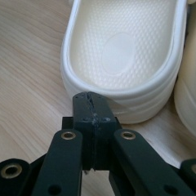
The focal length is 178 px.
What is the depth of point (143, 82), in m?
0.12
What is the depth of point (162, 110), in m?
0.14
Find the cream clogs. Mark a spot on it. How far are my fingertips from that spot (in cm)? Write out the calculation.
Where the fingertips would meet: at (87, 108), depth: about 11.2 cm
Cream clogs: at (122, 52), depth: about 13.7 cm
Forward = object depth - fingertip depth = 13.7 - 11.2 = 2.5 cm
Right of the fingertips: about 3.0 cm
Down from the fingertips: about -4.1 cm
Total distance = sqrt(forward^2 + right^2 + down^2) = sqrt(2.5^2 + 3.0^2 + (-4.1)^2) = 5.7 cm
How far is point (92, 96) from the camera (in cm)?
9.7
